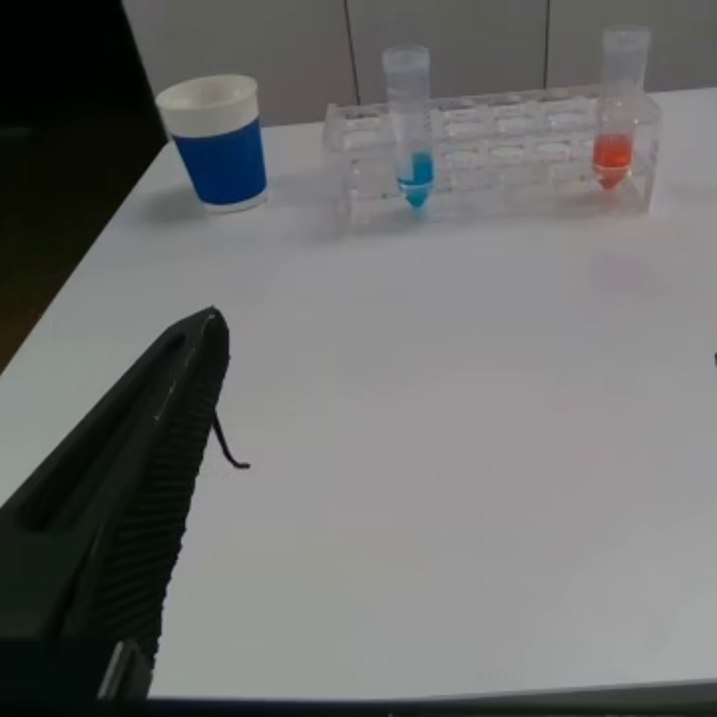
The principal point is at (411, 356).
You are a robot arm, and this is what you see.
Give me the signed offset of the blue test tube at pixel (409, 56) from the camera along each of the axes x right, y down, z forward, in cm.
(-0.2, -20.3, 43.6)
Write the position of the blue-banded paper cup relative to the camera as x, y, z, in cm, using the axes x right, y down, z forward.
(-15.0, -18.2, 47.6)
